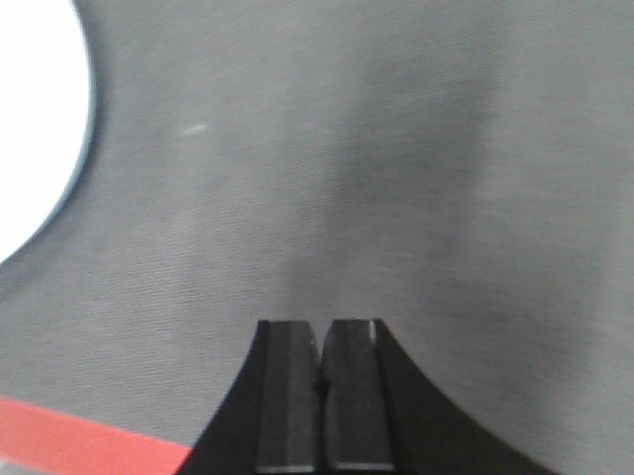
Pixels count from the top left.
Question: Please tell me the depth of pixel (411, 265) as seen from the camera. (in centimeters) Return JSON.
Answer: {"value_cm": 20.9}

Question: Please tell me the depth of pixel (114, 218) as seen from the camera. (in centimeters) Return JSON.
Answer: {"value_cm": 22.0}

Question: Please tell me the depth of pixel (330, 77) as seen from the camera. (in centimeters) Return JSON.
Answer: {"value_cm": 21.8}

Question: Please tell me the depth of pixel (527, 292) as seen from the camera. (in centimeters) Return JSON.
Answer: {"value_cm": 20.4}

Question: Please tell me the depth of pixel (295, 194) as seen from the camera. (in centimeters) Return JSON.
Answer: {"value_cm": 21.5}

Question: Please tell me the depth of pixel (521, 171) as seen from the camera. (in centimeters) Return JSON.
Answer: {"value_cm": 20.8}

